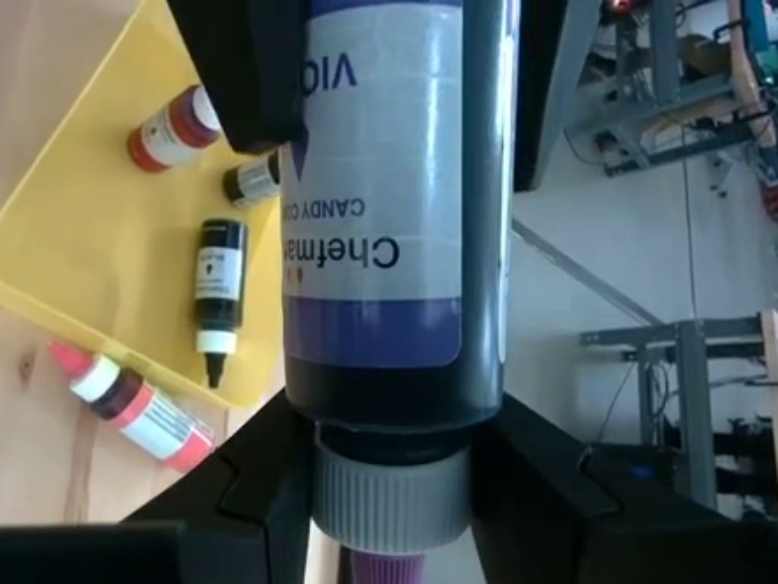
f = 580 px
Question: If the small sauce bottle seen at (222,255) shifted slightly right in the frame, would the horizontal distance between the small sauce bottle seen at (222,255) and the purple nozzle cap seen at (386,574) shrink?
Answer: yes

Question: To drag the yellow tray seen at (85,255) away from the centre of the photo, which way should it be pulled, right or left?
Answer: left

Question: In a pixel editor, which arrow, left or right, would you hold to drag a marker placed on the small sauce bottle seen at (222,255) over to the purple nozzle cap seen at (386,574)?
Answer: right

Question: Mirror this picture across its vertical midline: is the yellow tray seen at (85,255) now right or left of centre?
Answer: right

